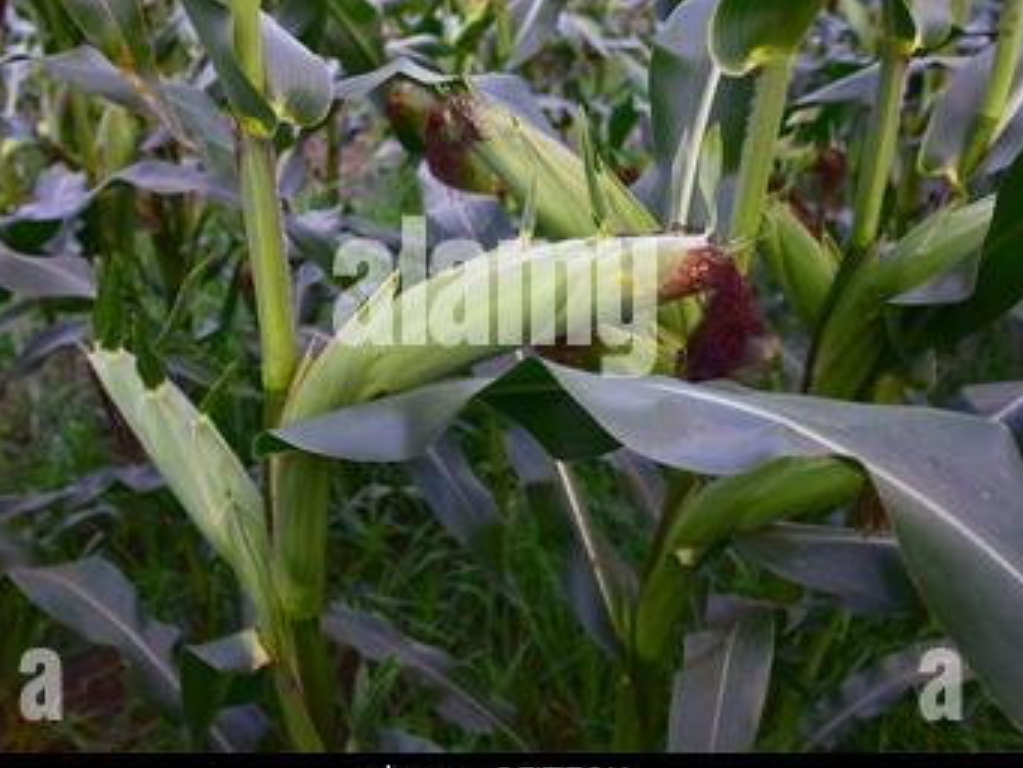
- the reddish corn tassel at 721,325 distance from lens: 91.9 centimetres
